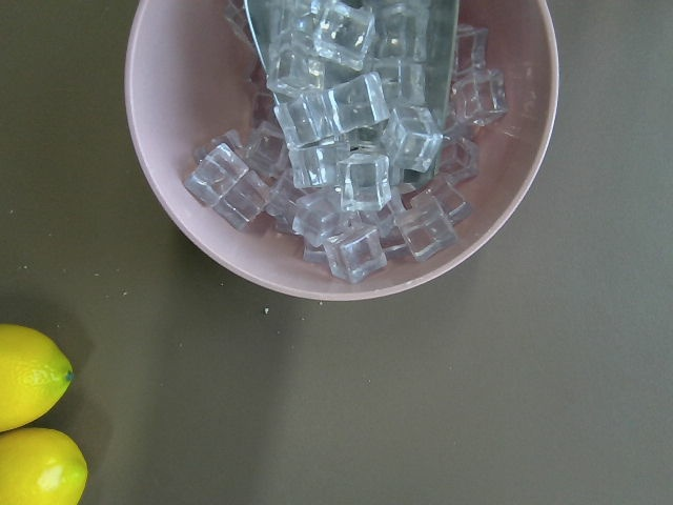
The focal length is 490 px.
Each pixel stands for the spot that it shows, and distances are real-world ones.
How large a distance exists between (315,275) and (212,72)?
0.135 metres

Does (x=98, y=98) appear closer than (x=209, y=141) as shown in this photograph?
No

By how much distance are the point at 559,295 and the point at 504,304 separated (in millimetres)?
36

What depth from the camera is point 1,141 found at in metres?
0.336

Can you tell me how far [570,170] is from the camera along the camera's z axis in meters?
0.314

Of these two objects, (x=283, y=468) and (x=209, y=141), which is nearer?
(x=209, y=141)

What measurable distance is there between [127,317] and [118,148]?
0.381 feet

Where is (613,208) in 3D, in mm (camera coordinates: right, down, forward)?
(178, -27, 314)

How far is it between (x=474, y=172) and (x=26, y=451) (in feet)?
1.062

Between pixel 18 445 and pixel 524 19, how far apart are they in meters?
0.381

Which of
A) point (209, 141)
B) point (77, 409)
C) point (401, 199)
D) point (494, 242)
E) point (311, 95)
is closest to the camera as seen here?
point (311, 95)

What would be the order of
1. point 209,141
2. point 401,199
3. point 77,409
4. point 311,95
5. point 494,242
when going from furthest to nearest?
point 77,409, point 494,242, point 209,141, point 401,199, point 311,95

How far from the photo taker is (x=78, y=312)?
1.118ft

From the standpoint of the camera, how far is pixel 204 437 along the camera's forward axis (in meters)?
0.341

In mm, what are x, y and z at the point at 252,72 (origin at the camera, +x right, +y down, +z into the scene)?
(-52, -110, 299)

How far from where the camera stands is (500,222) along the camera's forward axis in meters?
0.225

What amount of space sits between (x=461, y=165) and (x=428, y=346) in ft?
0.409

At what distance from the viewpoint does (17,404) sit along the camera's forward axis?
29.4 centimetres

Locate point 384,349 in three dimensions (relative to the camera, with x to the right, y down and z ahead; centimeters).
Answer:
(3.2, 6.7, 32.9)

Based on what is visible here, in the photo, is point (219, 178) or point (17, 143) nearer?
point (219, 178)

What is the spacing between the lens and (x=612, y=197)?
0.314m

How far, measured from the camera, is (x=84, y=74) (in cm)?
33.0

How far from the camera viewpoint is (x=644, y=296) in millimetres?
316
